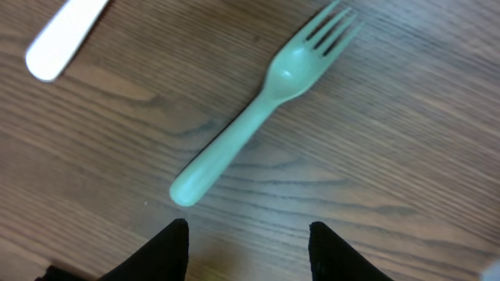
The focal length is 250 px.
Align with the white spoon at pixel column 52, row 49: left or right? left
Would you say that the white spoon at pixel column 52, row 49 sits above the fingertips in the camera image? yes
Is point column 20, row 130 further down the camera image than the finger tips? no
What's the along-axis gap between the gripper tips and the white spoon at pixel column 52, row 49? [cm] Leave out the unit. 9.6
